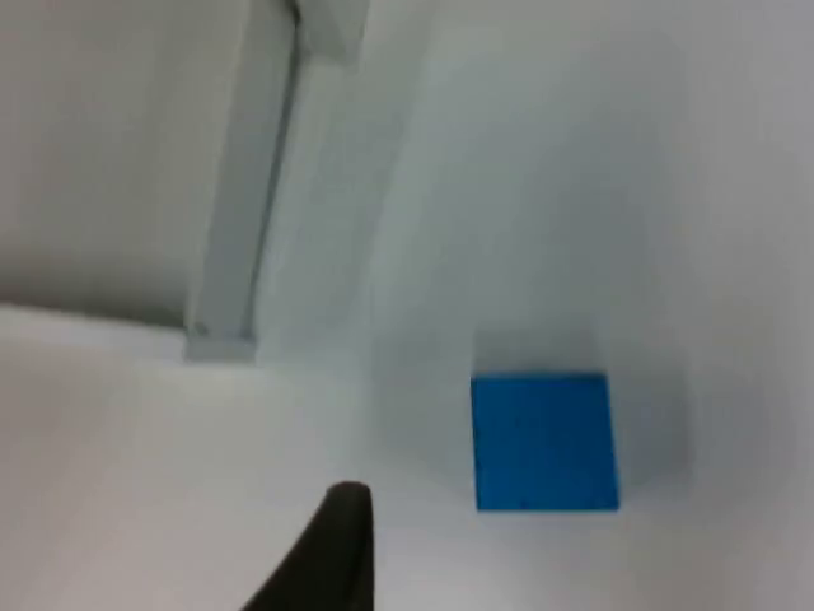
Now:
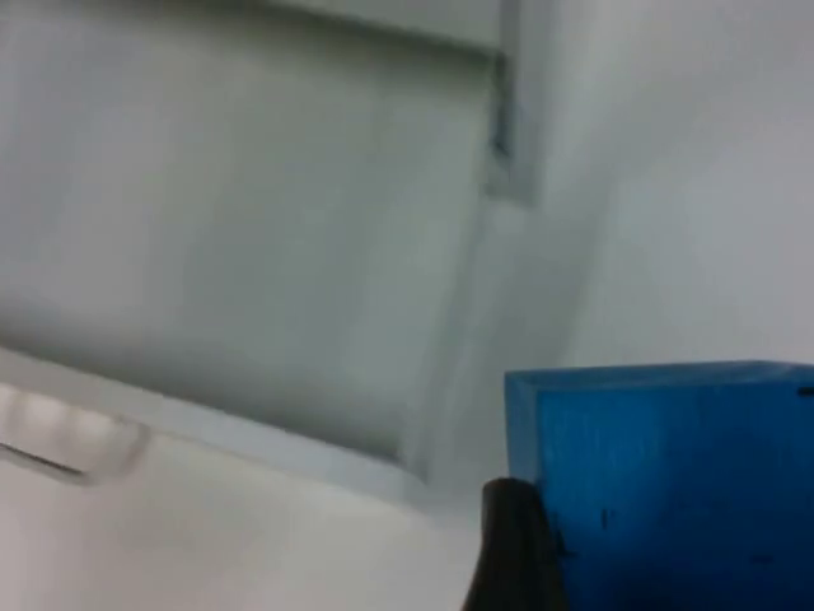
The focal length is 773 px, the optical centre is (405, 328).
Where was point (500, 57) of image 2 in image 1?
out of view
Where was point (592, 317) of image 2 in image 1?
[404, 139]
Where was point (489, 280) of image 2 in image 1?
[297, 114]
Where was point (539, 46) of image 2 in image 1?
out of view
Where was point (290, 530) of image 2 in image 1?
[127, 394]
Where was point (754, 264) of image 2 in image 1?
[567, 55]
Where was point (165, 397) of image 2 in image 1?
out of view
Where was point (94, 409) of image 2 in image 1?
out of view
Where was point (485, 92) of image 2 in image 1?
out of view
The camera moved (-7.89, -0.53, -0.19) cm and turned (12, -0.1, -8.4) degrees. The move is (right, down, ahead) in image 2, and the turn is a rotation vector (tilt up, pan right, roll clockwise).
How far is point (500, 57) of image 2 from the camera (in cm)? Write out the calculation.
Match in image 1: out of view, so can't triangulate
Estimated depth ~ 29.5 cm
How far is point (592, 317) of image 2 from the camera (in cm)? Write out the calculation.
Match in image 1: (404, 139)
Lens distortion: small
Corrected for the turn = (404, 139) rotated by (-12, 0.1, 8.4) degrees = (421, 306)
Shift in x = 421 - 592 = -171 px
Pixels from centre = 421 - 405 = 16 px
Depth = (focal length * move right - pixels from centre * move ahead) / shift = (773 * (-7.89) - 16 * (-0.19)) / (-171) = (-6098.97 - (-3.04)) / (-171) = -6095.93 / (-171) = 35.6 cm
